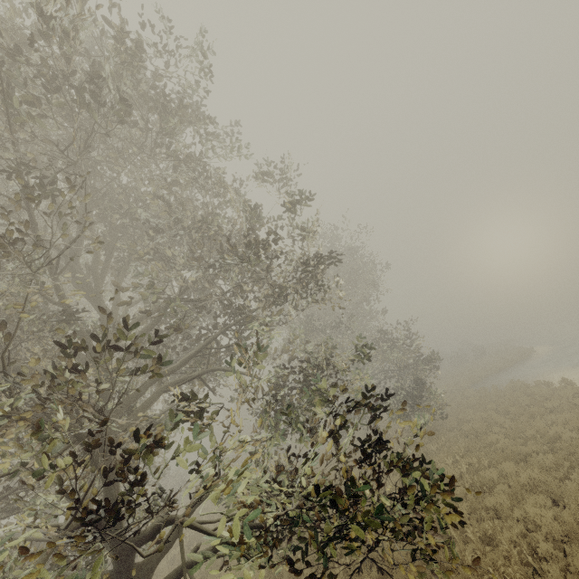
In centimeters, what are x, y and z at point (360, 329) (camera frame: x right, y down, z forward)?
(588, 333, 2395)

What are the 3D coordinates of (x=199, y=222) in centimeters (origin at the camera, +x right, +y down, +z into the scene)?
(-229, -171, 736)

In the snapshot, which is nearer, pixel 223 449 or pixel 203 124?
pixel 223 449

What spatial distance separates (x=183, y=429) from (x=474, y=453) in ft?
44.5

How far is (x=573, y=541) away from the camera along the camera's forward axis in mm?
6223

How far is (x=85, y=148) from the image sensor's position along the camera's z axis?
17.7 ft

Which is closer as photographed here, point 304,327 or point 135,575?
point 135,575

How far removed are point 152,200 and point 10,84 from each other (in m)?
3.05

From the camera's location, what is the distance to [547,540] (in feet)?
22.0

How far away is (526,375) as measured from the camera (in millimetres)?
22969

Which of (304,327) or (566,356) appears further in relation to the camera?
(566,356)

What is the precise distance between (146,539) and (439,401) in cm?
1604

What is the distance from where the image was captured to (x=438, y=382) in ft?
108

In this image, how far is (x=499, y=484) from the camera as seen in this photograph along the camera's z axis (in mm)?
9547

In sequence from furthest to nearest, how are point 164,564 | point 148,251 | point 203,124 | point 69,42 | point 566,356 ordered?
point 566,356
point 164,564
point 148,251
point 203,124
point 69,42

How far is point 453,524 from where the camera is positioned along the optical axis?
436cm

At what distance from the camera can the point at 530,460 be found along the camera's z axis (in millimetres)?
9586

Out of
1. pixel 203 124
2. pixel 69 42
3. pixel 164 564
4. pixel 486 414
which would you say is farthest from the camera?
pixel 486 414

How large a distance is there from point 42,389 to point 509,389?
23956mm

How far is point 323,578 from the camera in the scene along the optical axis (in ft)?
13.8
